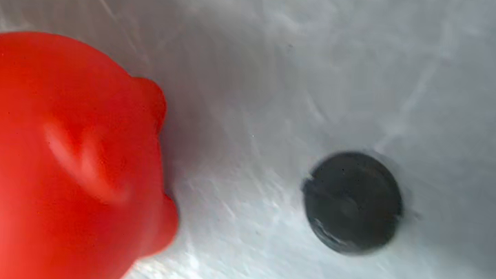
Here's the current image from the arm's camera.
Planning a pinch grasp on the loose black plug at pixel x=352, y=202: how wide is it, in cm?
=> 3.4
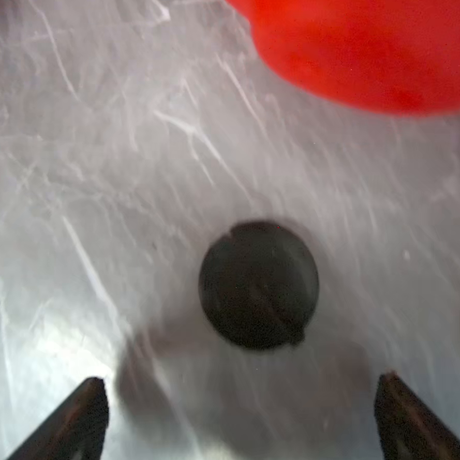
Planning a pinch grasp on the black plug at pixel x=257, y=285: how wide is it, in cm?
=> 3.4
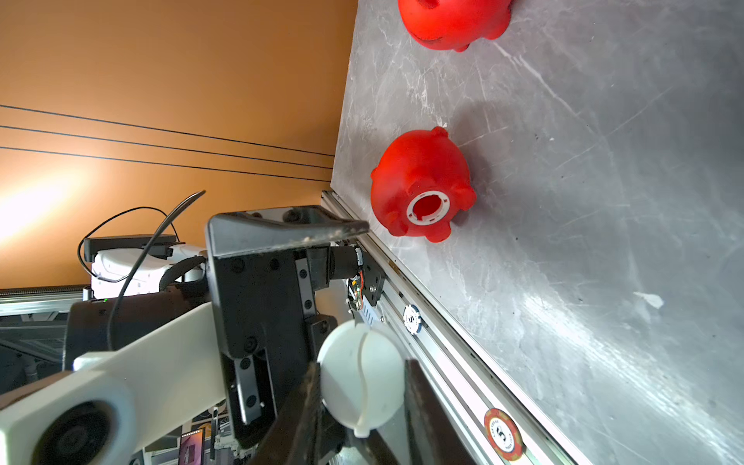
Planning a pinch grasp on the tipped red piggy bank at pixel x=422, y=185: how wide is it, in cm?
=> 10.6
